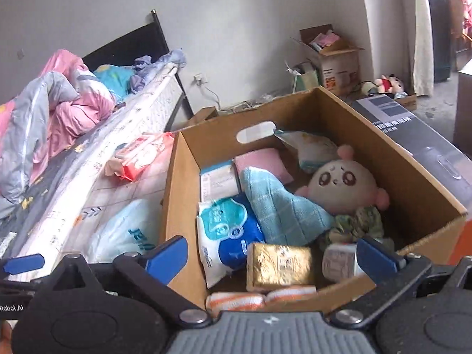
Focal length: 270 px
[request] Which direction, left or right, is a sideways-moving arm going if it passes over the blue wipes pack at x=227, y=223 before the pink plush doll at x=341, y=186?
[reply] right
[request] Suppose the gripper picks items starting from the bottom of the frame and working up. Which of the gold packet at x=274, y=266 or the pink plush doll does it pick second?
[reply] the pink plush doll
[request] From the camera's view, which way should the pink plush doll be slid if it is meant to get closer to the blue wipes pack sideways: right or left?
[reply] left
